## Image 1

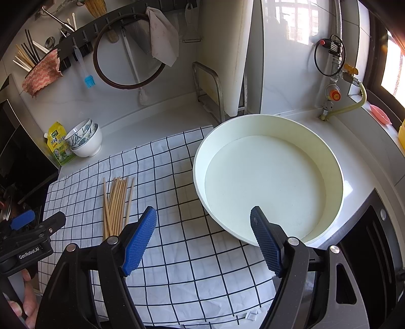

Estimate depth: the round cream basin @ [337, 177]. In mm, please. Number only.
219
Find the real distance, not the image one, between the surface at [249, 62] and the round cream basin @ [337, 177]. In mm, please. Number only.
318
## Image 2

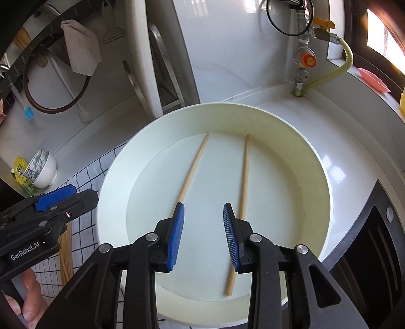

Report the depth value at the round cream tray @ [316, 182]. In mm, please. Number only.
151
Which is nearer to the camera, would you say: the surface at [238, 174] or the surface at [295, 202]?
surface at [295, 202]
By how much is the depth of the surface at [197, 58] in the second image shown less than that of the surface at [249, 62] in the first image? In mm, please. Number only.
82
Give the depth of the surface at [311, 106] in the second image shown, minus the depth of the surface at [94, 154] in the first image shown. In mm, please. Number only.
-155
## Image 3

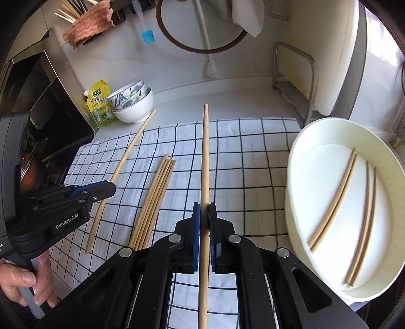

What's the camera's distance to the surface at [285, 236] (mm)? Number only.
186
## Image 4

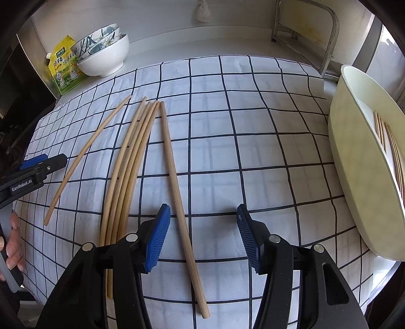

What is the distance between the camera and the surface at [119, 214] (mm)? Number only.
127
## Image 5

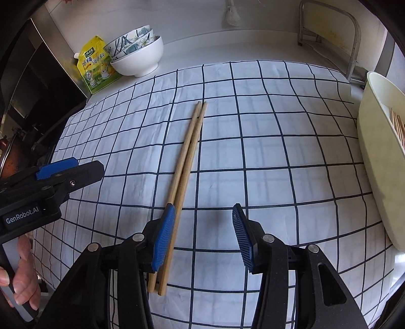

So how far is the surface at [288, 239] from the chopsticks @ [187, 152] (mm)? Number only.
135
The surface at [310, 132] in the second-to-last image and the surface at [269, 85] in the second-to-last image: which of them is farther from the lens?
surface at [269, 85] in the second-to-last image
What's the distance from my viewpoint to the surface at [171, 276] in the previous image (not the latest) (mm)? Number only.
106
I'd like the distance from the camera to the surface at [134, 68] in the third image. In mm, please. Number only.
375
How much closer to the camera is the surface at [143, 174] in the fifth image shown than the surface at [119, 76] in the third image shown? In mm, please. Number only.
218
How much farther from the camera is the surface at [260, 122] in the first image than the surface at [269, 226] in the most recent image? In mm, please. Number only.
216
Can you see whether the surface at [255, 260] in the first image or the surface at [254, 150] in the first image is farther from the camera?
surface at [254, 150] in the first image
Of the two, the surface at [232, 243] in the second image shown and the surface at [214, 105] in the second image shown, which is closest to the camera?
surface at [232, 243] in the second image shown
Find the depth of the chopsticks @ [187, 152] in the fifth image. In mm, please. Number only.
170
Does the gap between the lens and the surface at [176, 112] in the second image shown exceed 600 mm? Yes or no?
no
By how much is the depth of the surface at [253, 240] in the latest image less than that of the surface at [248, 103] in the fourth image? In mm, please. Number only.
98
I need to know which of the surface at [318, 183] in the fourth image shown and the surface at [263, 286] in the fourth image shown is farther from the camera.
surface at [318, 183] in the fourth image shown
